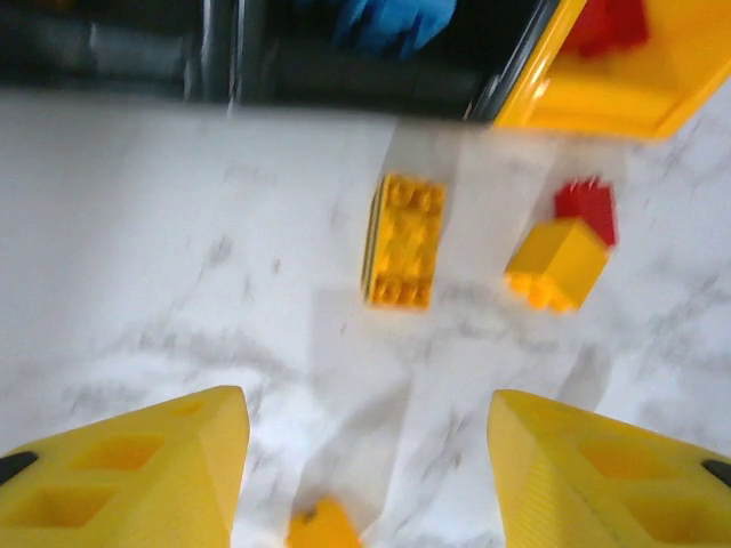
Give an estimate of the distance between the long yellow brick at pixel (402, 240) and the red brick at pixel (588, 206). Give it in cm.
11.9 cm
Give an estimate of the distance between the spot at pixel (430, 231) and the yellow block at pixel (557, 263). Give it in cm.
7.2 cm
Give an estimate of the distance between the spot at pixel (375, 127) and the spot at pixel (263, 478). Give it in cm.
18.3 cm
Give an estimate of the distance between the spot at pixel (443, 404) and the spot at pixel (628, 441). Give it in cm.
18.6 cm
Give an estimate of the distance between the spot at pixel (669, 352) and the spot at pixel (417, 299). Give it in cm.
21.2 cm
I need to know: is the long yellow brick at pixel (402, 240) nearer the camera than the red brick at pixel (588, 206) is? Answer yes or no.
yes
